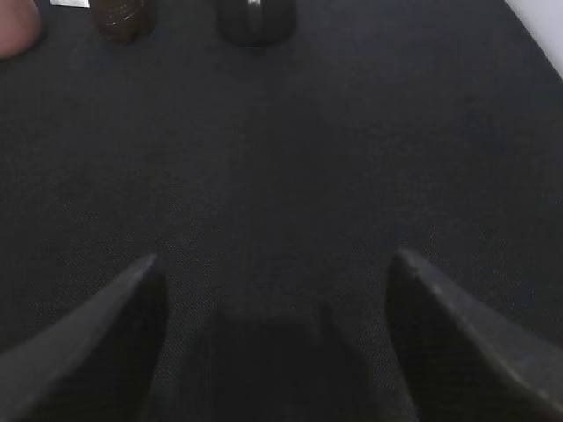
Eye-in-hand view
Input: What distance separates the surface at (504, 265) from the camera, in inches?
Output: It's about 9.4 in away.
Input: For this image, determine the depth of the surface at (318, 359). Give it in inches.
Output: 8.4 in or so.
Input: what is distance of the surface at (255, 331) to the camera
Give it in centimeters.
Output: Looks like 22.3 cm.
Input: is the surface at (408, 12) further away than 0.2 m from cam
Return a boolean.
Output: True
